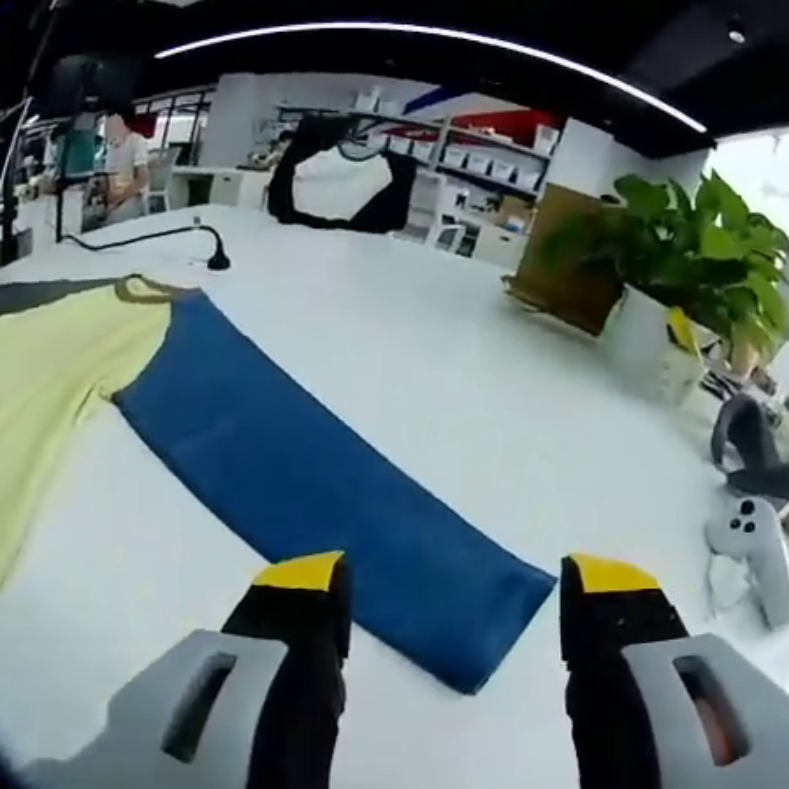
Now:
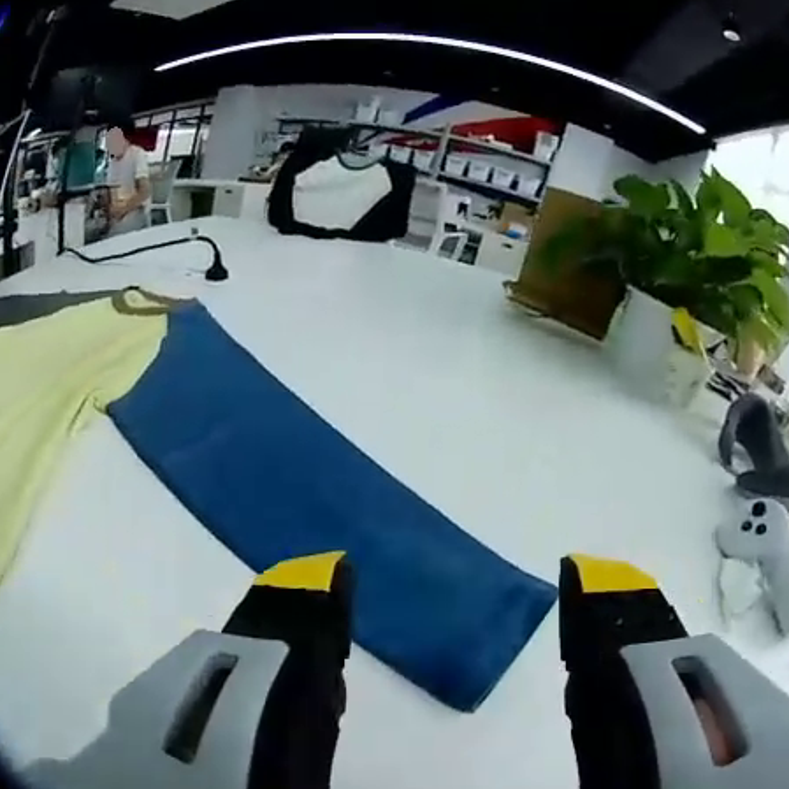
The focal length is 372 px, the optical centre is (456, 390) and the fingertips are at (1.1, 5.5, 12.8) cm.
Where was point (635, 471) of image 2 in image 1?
[628, 467]
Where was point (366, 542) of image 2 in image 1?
[371, 532]
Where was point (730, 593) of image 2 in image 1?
[719, 587]
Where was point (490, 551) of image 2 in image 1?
[492, 542]
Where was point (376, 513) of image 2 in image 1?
[380, 504]
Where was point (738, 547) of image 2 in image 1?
[727, 544]
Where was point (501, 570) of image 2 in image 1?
[501, 559]
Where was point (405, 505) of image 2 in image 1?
[409, 496]
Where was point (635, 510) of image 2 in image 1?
[628, 505]
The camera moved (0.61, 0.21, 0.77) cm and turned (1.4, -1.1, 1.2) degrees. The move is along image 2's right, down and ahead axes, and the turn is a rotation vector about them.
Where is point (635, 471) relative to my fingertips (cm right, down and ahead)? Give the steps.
Same point in image 1: (628, 467)
Lens distortion: too large to triangulate
Depth ≈ 30.4 cm
Right of the camera ≈ 16.3 cm
Down from the camera ≈ 7.4 cm
Offset = (right, down, depth) − fingertips = (16.3, 7.4, 30.4) − (1.1, 5.5, 12.8) = (15.2, 1.9, 17.6) cm
Is that point where the fingertips would close? no
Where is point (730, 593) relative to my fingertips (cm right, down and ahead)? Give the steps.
Same point in image 1: (719, 587)
Lens distortion: too large to triangulate
Depth ≈ 17.9 cm
Right of the camera ≈ 19.4 cm
Down from the camera ≈ 14.4 cm
Offset = (right, down, depth) − fingertips = (19.4, 14.4, 17.9) − (1.1, 5.5, 12.8) = (18.3, 8.9, 5.1) cm
Is that point where the fingertips would close? no
